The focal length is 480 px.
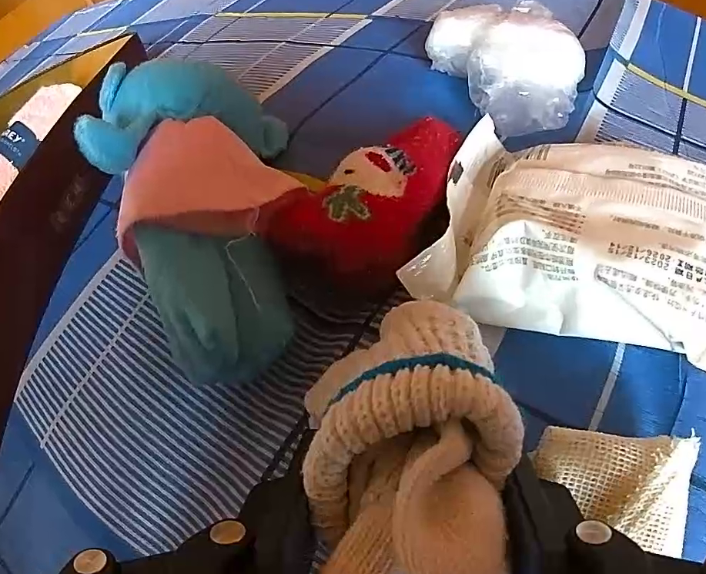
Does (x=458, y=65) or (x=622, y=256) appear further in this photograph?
(x=458, y=65)

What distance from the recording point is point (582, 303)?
0.113 meters

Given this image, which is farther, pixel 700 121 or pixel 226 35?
pixel 226 35

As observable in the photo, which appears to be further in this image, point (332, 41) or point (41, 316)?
point (332, 41)

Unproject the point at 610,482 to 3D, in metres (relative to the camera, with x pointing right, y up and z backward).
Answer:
(0.065, -0.050, -0.100)

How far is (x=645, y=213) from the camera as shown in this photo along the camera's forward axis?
11.2 centimetres

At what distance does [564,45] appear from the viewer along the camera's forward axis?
0.582 ft

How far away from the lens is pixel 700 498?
0.321 feet

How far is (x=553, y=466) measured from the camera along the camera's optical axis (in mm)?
109

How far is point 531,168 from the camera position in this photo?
0.139 meters

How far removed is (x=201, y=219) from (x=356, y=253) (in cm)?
4.7

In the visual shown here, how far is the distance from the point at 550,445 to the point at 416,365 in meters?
0.052

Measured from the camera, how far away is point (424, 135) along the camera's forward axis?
0.167 meters

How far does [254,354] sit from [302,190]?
0.054 m

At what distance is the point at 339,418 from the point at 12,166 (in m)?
0.290

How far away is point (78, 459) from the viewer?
0.145 m

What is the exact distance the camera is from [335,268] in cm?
13.5

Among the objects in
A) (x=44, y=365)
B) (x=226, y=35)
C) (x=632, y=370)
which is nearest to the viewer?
(x=632, y=370)

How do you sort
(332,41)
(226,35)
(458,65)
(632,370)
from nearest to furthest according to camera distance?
(632,370)
(458,65)
(332,41)
(226,35)

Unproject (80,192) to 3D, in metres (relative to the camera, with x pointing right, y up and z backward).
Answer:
(-0.146, 0.052, -0.220)

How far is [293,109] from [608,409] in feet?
0.651

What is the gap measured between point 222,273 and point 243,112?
83mm

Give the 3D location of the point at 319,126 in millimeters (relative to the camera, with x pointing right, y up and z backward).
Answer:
(-17, 76, -217)
